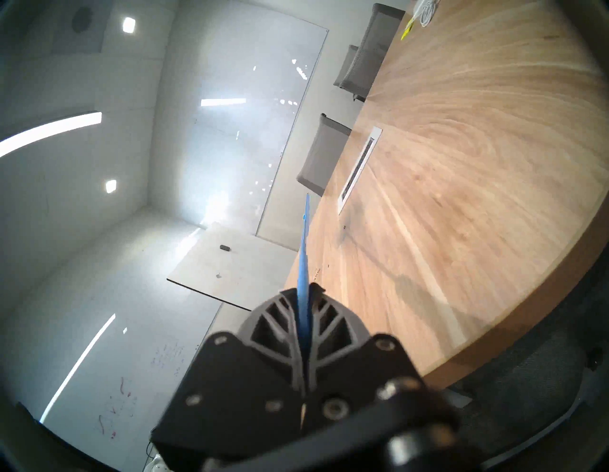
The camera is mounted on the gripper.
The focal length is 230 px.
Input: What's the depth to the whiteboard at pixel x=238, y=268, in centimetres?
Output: 278.3 cm or so.
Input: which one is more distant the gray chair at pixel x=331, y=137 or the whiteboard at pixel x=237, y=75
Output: The whiteboard is the more distant one.
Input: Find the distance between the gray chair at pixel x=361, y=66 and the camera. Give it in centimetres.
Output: Roughly 102.8 cm from the viewpoint.
